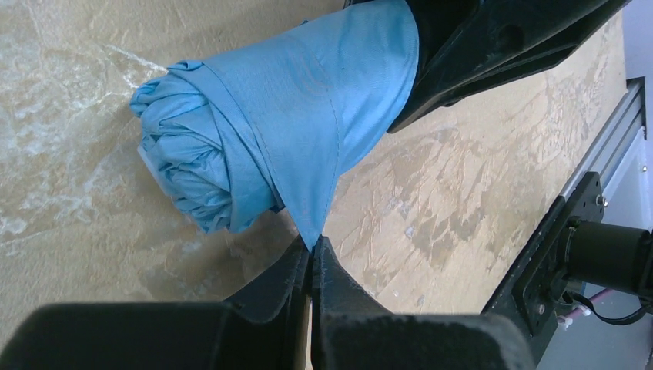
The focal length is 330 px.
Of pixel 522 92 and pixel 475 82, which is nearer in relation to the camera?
pixel 475 82

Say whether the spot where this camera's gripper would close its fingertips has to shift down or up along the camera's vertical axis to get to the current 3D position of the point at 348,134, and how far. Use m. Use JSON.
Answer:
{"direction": "up", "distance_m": 0.043}

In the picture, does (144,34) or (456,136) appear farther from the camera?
(456,136)

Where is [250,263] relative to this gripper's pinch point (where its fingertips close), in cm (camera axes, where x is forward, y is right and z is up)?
(0.7, -3.0, -1.1)

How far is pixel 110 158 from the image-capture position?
119 mm

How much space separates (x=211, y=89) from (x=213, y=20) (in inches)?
2.33

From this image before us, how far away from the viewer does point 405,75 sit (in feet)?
0.387

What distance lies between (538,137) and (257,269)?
0.295 meters

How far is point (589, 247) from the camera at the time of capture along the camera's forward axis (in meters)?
0.316

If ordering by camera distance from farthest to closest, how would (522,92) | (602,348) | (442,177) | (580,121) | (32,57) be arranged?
(602,348)
(580,121)
(522,92)
(442,177)
(32,57)

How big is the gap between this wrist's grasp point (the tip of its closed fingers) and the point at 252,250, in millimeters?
30

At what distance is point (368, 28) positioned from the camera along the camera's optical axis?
11.5 cm

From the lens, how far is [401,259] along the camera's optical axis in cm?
21.7

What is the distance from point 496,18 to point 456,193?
170 millimetres

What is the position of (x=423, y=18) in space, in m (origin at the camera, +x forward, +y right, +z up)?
(0.124, 0.034, 0.064)

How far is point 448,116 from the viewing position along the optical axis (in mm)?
230

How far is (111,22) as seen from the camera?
115mm

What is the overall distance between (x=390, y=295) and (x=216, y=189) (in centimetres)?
15.0

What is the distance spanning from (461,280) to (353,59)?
21.3 cm

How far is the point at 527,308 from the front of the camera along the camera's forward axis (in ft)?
1.002

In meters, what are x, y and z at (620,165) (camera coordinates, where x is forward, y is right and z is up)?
(0.446, 0.394, 0.031)

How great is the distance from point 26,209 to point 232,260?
0.243ft

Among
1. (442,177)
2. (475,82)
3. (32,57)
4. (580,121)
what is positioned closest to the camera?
(32,57)

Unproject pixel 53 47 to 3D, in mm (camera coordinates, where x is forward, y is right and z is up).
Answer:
(107, -91, 46)

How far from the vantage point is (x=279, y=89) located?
0.327 ft

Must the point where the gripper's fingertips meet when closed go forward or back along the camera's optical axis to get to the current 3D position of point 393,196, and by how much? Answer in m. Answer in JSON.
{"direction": "forward", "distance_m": 0.058}

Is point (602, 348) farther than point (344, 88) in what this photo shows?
Yes
